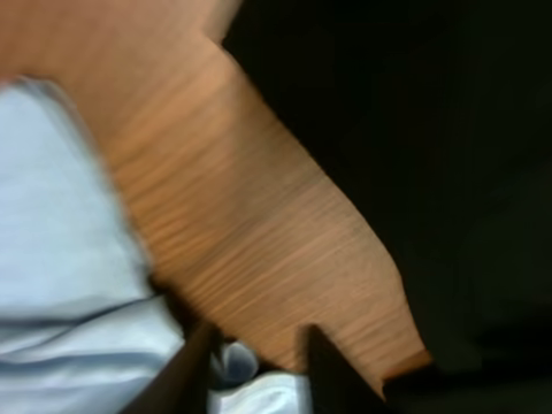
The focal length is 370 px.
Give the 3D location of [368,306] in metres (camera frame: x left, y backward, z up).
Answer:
(-0.054, -0.220, -0.058)

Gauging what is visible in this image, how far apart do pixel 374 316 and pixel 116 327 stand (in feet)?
0.536

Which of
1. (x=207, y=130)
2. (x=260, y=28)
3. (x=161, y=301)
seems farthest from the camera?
(x=161, y=301)

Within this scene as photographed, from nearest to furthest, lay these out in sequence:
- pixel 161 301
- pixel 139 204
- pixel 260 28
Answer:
1. pixel 260 28
2. pixel 139 204
3. pixel 161 301

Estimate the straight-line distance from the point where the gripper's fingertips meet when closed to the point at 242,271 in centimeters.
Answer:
11.6

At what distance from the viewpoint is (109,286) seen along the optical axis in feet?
0.725

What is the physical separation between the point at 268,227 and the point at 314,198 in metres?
0.029

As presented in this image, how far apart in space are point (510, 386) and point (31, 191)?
0.981 feet

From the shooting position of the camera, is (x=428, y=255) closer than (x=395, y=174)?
No

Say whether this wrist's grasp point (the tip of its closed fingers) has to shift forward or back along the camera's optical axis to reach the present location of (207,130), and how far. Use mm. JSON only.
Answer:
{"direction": "forward", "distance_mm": 74}

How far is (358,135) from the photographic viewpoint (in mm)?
166

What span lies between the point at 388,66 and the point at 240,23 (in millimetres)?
61

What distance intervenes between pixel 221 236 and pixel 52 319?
138mm

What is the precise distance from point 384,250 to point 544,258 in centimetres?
7.9

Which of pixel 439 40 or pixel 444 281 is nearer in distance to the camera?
pixel 439 40

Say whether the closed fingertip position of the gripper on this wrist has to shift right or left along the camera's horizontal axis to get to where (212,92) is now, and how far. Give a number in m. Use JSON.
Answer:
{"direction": "left", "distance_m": 0.023}

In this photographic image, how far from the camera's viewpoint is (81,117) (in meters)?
0.167

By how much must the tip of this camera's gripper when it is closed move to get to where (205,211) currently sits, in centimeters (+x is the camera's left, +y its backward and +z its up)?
(3.2, -9.6, 3.2)

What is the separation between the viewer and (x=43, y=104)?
6.48 inches

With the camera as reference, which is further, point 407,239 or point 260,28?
point 407,239

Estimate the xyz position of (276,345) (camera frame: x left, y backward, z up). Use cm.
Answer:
(0.0, -24.1, -8.9)

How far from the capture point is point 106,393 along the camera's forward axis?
0.909 feet

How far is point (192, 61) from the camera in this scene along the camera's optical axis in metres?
0.153

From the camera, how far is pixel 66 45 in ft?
0.496

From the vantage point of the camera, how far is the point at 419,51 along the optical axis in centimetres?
14.8

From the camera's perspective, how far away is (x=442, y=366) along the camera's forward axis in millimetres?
239

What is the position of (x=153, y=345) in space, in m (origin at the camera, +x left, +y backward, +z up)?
(0.082, -0.245, -0.093)
